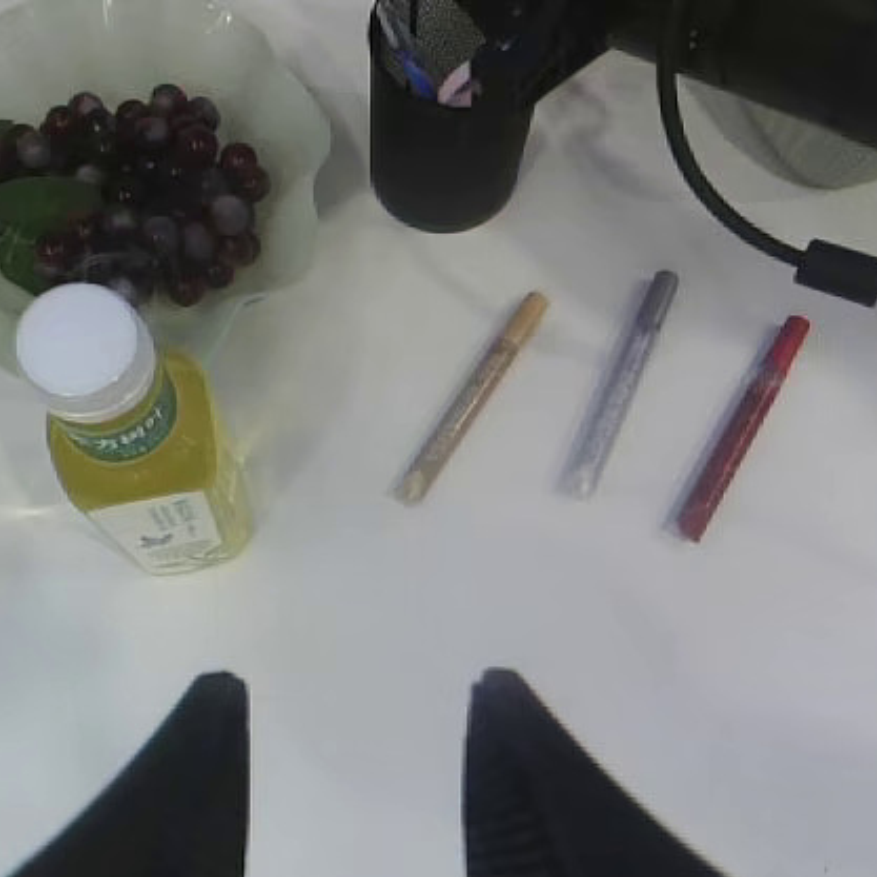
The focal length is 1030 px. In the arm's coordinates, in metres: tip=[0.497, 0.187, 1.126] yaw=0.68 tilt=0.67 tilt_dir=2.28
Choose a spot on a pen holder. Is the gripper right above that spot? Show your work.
Pen holder: at (442, 162)
Spot straight below the gripper: (358, 781)
Gap right in the picture ≈ 0.039 m
Gap up in the picture ≈ 0.279 m
Picture right, in the arm's axes = (cos(yaw), sin(yaw)) = (cos(0.68), sin(0.68)) = (0.778, 0.629)
Picture up, in the arm's axes = (-sin(yaw), cos(yaw)) = (-0.629, 0.778)
Move = gap right × picture right + gap up × picture up = 0.039 × (0.778, 0.629) + 0.279 × (-0.629, 0.778) = (-0.145, 0.242) m
Goal = tip + move = (0.497, 0.187) + (-0.145, 0.242) = (0.352, 0.429) m
Distance to move = √((-0.145)² + 0.242²) = 0.282 m
Lined up (within 0.02 m)? 0.282 ≥ 0.02, so no
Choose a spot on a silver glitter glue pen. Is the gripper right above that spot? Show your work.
Silver glitter glue pen: at (615, 398)
Spot straight below the gripper: (358, 781)
Gap right in the picture ≈ 0.127 m
Gap up in the picture ≈ 0.182 m
Picture right, in the arm's axes = (cos(yaw), sin(yaw)) = (cos(0.68), sin(0.68)) = (0.778, 0.629)
Picture up, in the arm's axes = (-sin(yaw), cos(yaw)) = (-0.629, 0.778)
Move = gap right × picture right + gap up × picture up = 0.127 × (0.778, 0.629) + 0.182 × (-0.629, 0.778) = (-0.016, 0.221) m
Goal = tip + move = (0.497, 0.187) + (-0.016, 0.221) = (0.481, 0.408) m
Distance to move = √((-0.016)² + 0.221²) = 0.222 m
Lined up (within 0.02 m)? 0.222 ≥ 0.02, so no
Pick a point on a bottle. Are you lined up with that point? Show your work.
Bottle: at (141, 461)
Spot straight below the gripper: (358, 781)
Gap right in the picture ≈ -0.076 m
Gap up in the picture ≈ 0.104 m
Picture right, in the arm's axes = (cos(yaw), sin(yaw)) = (cos(0.68), sin(0.68)) = (0.778, 0.629)
Picture up, in the arm's axes = (-sin(yaw), cos(yaw)) = (-0.629, 0.778)
Move = gap right × picture right + gap up × picture up = -0.076 × (0.778, 0.629) + 0.104 × (-0.629, 0.778) = (-0.125, 0.033) m
Goal = tip + move = (0.497, 0.187) + (-0.125, 0.033) = (0.372, 0.220) m
Distance to move = √((-0.125)² + 0.033²) = 0.129 m
Lined up (within 0.02 m)? 0.129 ≥ 0.02, so no
